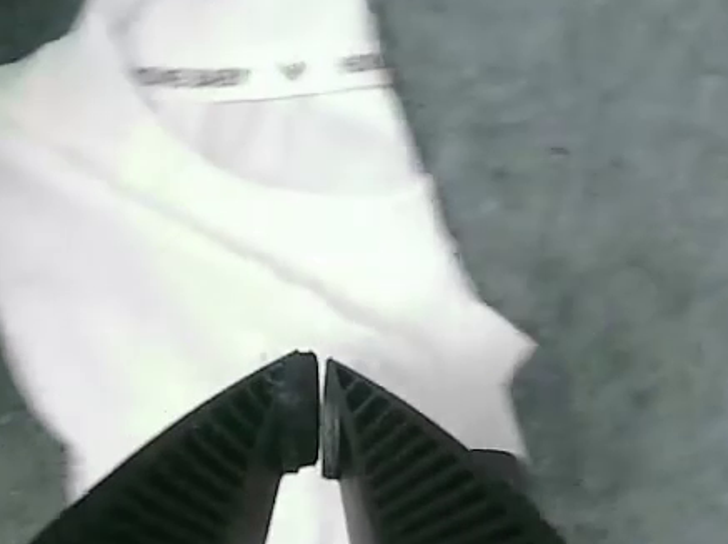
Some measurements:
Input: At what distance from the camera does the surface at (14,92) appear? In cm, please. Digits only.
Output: 16.9
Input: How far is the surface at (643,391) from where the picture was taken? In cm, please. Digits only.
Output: 22.4
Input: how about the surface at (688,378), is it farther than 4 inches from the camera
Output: Yes.
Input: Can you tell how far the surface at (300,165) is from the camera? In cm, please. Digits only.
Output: 18.9
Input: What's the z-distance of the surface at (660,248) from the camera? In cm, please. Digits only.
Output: 21.8
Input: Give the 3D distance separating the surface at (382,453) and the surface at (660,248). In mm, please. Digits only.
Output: 142
